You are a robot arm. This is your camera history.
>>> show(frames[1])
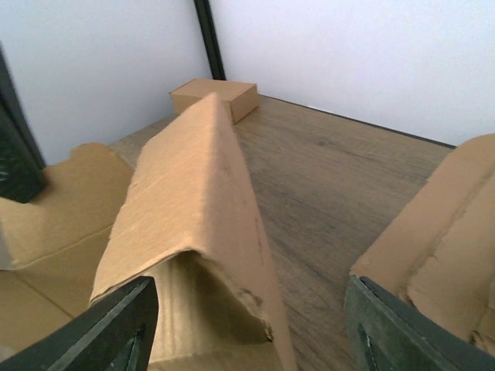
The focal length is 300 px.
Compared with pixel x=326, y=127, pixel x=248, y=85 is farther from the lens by eighty-nine millimetres.
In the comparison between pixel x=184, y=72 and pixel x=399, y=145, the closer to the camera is pixel x=399, y=145.
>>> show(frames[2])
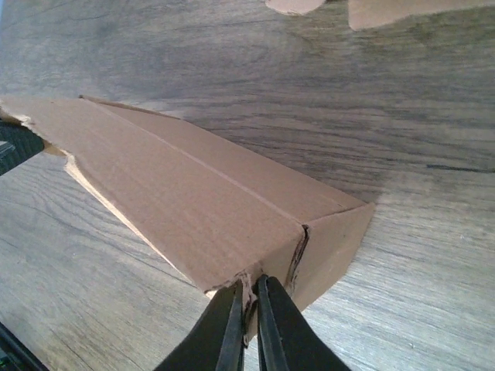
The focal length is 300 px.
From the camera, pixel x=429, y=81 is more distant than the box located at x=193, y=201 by sixty-one millimetres.
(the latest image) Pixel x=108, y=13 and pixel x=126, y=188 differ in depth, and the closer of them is pixel x=126, y=188.
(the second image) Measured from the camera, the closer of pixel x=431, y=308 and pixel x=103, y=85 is pixel x=431, y=308.
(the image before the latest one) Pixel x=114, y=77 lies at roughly six hundred seventy-six millimetres from the camera.
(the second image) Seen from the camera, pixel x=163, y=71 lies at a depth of two hundred ninety-four millimetres.
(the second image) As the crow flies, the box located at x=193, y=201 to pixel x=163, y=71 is two hundred twenty-seven millimetres.
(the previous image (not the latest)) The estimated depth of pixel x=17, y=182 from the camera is one hundred forty-three millimetres.
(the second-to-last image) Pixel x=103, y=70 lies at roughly six hundred fifty-eight millimetres from the camera.
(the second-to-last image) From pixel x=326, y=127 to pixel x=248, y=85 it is two hundred millimetres.
